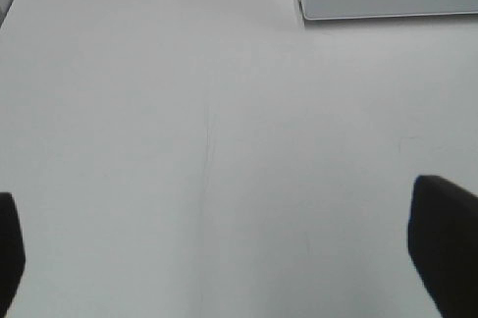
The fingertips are 254 millimetres off the work surface.
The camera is 366 millimetres above the work surface.
